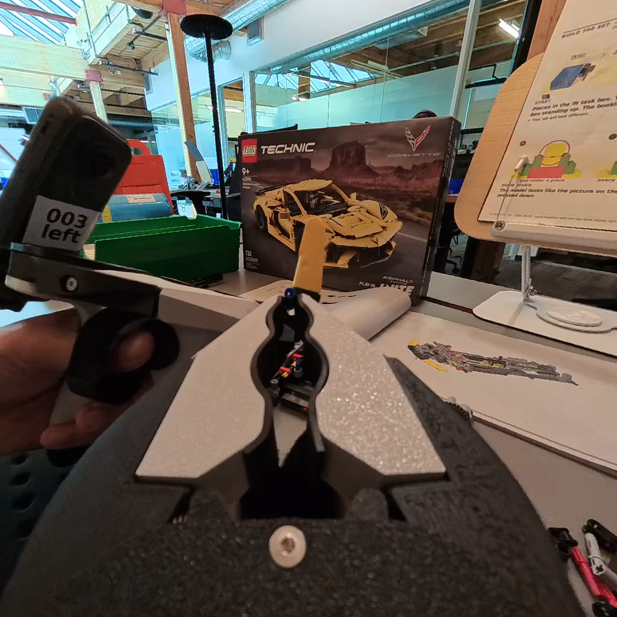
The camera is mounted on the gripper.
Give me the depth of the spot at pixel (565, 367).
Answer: about 0.360 m
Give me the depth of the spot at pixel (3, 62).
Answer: about 4.817 m
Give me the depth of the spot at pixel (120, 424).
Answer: about 0.071 m
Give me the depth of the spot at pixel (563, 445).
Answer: about 0.253 m
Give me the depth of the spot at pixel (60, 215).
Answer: about 0.182 m
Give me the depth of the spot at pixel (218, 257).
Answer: about 0.661 m
